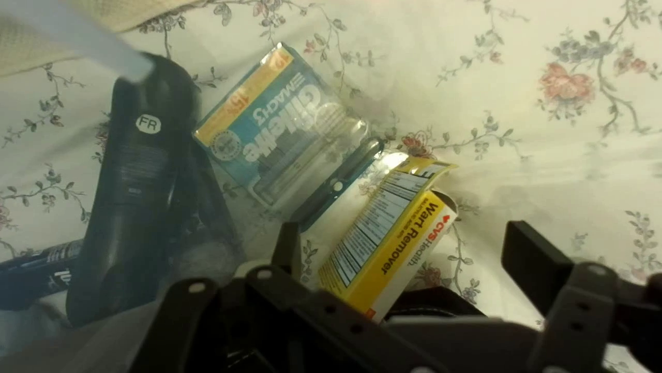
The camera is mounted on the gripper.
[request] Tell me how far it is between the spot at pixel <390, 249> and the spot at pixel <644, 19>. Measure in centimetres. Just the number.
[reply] 26.1
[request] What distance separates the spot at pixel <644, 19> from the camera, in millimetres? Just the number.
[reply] 280
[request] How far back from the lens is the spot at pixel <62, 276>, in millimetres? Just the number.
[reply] 278
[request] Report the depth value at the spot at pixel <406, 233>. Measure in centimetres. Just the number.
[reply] 21.6
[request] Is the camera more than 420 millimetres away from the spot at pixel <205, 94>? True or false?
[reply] False
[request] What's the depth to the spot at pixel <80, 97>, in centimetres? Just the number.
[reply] 30.1
